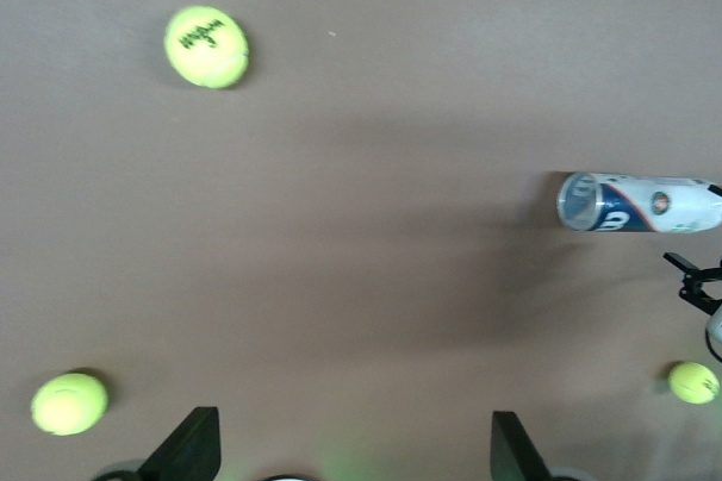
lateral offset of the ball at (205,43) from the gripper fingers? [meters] About 0.145 meters to the left, I think.
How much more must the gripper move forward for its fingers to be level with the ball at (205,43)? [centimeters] About 25.1 centimeters, forward only.
